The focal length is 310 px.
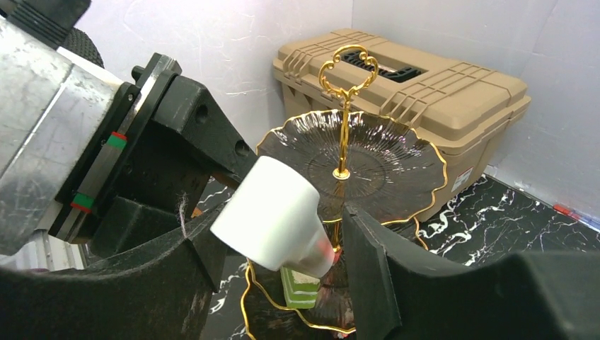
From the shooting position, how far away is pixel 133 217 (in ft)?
0.348

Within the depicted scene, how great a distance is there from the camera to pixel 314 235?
0.337 ft

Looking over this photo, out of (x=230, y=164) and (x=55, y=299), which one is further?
(x=230, y=164)

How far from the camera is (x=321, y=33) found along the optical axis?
73.9 cm

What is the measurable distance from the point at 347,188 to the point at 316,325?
5.29 inches

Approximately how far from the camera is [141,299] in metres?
0.065

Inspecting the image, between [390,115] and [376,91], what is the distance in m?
0.057

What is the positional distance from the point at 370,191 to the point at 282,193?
0.666 ft

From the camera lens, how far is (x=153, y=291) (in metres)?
0.071

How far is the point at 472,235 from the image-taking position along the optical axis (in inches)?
20.57

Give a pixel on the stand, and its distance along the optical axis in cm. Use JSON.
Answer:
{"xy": [382, 163], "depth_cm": 29.7}

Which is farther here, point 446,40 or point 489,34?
point 446,40

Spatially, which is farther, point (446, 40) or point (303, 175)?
point (446, 40)

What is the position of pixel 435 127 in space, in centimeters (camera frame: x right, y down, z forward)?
(18.6, -6.3, 42.1)

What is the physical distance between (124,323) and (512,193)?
699 mm

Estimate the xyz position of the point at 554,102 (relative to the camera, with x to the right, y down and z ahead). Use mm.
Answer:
(440, -123, 525)

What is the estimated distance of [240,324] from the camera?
422 mm

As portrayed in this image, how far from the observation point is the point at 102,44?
0.482m

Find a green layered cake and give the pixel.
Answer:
[301,287]
